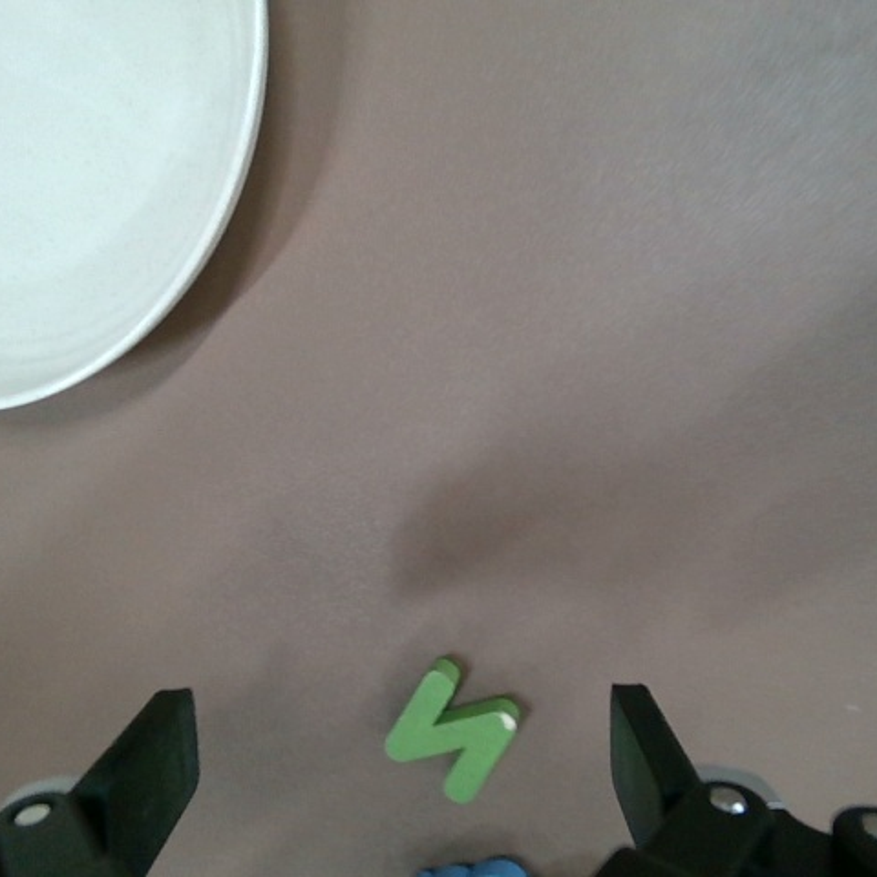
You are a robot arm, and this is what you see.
Looking at this wrist-camera photo, should the end effector go up or down to be pointed right at the green zigzag letter at [455, 728]?
down

How far apart sideways are the gripper tips and the green zigzag letter at [455, 728], and in what direction (cm)? Leave out the unit. Count right as positive.
1.3

Robot, how far forward along the tool axis is the green zigzag letter at [455, 728] from your fingertips (cm)? Leave out the unit.
3.3

